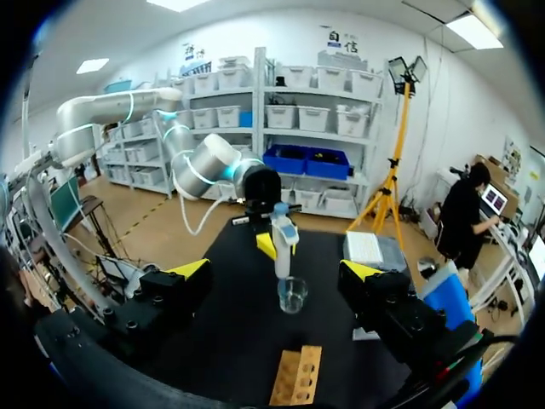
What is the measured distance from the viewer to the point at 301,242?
605 millimetres

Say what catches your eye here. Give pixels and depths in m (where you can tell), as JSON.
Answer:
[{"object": "pipette", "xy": [283, 243], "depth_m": 0.239}, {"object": "beaker", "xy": [291, 295]}]

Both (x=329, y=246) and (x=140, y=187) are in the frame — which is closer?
(x=329, y=246)

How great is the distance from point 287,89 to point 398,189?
1.910 meters

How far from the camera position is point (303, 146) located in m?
2.170

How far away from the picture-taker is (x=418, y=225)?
183.7 cm

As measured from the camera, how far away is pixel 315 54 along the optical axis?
61.30 inches

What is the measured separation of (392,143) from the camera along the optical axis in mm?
1828

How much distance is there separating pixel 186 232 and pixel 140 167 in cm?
191.1

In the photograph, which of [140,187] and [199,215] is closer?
[199,215]

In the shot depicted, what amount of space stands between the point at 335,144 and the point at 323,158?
405 mm

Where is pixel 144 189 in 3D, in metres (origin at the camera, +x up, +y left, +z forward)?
(0.168, 2.363, 2.594)

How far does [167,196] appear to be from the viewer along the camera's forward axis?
7.826 feet

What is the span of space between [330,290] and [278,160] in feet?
4.641

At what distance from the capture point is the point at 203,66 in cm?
185.3

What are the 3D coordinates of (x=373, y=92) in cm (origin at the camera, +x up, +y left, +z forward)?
(96.9, -88.5, 125.0)

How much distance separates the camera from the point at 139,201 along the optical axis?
223.8cm

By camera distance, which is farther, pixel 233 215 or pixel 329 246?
pixel 233 215
